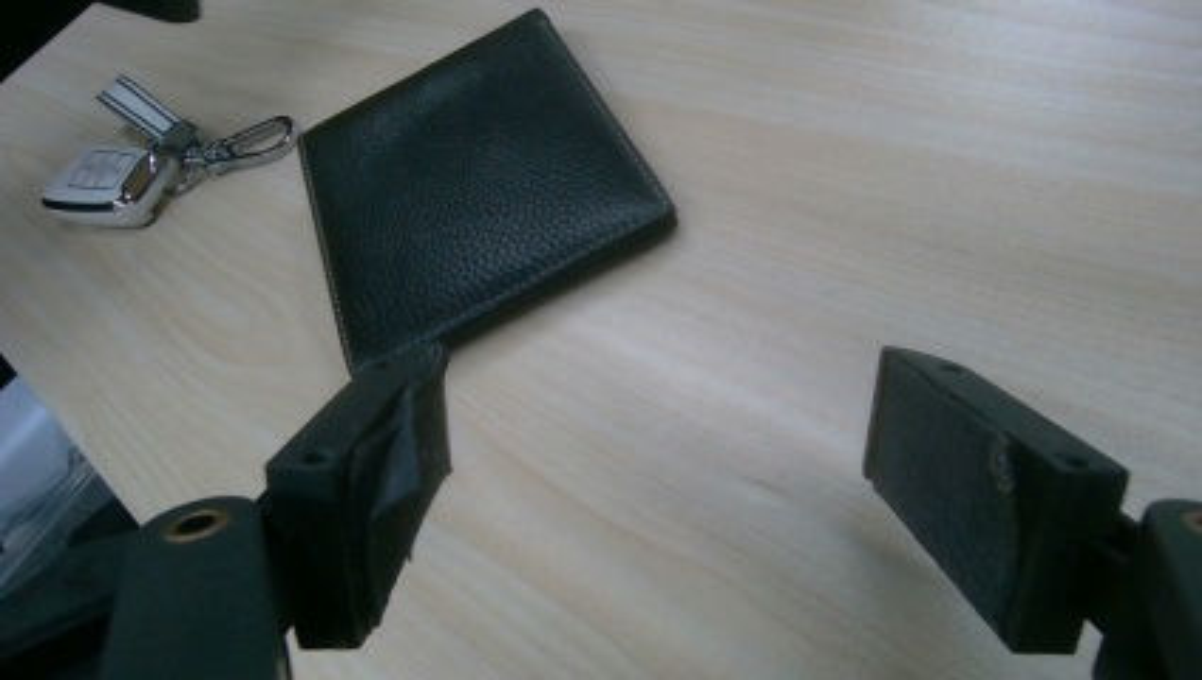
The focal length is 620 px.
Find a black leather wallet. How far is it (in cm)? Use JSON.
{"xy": [486, 188], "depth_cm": 19.0}
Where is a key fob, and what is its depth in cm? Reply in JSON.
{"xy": [111, 191], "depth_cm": 25.6}
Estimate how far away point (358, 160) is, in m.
0.21
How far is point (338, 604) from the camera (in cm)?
6.7
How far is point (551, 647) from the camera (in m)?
0.13
